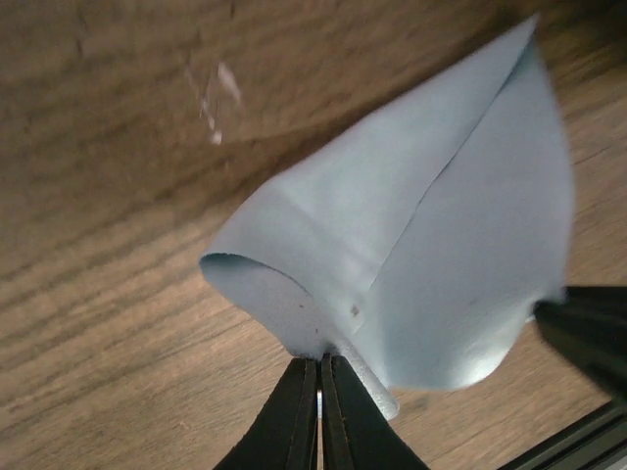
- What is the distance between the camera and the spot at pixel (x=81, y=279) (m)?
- The camera is 0.128m from the spot at pixel (x=81, y=279).
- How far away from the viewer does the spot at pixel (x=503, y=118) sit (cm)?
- 14.8cm or so.
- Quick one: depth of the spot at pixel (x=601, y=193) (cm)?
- Close to 18.5cm.
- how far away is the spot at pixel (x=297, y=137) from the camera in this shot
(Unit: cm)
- Roughly 13.4cm.
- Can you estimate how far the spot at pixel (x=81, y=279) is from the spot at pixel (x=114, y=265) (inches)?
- Roughly 0.4in.
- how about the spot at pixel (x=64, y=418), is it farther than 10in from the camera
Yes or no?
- No.
